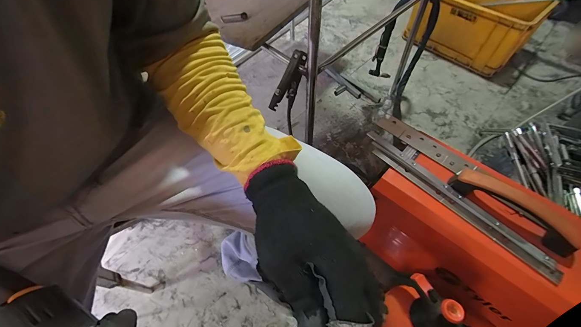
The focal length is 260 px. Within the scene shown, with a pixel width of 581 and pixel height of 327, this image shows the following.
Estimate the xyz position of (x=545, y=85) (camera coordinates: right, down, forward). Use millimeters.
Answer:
(1210, -371, 1220)

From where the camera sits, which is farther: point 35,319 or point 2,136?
point 35,319

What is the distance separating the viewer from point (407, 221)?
52.0 centimetres

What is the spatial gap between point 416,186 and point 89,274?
53.9 cm

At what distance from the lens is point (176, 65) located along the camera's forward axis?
0.30 m

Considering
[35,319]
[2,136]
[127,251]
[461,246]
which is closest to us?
[2,136]

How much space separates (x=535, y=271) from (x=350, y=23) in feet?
5.18

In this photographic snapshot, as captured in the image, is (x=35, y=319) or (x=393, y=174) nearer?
(x=35, y=319)

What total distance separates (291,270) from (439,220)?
1.262 feet

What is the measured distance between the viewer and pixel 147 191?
12.33 inches

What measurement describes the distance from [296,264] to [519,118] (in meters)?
1.36

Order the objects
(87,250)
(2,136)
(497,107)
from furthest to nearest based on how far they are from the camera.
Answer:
(497,107) > (87,250) > (2,136)

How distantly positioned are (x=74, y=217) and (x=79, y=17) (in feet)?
0.71

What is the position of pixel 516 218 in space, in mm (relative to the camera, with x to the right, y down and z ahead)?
(413, 100, 468)

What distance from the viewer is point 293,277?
0.21 meters

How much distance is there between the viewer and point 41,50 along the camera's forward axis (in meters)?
0.17

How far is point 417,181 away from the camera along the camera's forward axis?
50.9 centimetres

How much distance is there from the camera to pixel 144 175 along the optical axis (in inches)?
12.41

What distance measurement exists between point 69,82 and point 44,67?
2.1cm

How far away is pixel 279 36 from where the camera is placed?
1528 millimetres

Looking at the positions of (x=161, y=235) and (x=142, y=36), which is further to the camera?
(x=161, y=235)

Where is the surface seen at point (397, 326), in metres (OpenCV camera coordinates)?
(0.207, 0.316, 0.497)

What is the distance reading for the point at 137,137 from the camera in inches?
13.18
